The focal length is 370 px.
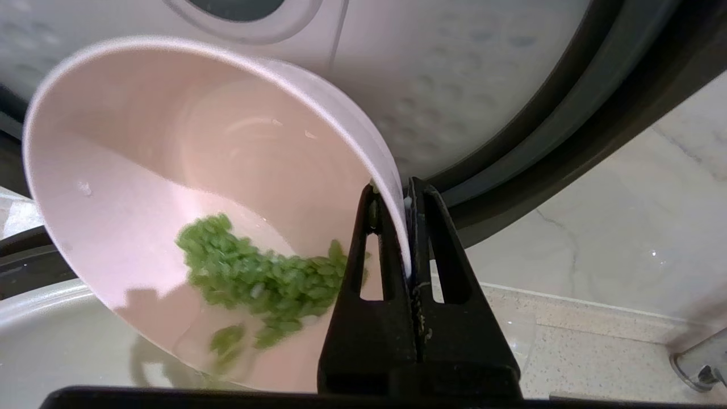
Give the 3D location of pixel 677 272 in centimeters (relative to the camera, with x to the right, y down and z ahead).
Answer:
(37.6, 8.2, 44.2)

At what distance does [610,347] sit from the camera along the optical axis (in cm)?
51.0

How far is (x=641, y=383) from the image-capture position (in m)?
0.482

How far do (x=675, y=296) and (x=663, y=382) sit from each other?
126mm

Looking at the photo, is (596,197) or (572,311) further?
(572,311)

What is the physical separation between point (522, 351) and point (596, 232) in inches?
6.97

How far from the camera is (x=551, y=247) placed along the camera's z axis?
412 mm

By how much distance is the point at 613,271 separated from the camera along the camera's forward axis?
1.435ft

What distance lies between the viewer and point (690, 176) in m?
0.363

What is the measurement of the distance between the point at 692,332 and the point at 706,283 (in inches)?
4.05

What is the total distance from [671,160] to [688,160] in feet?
0.055

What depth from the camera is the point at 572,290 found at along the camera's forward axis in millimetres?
454

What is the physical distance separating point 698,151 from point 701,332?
0.322m

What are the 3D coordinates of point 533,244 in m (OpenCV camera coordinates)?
(0.186, 0.044, 0.408)

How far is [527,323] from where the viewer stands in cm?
47.8

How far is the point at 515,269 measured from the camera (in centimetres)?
43.0

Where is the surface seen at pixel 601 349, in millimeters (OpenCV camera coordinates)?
(326, 200, 506)

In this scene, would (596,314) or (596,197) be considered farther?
(596,314)

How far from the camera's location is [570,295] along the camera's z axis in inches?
18.08

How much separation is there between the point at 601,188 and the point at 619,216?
4.8 cm
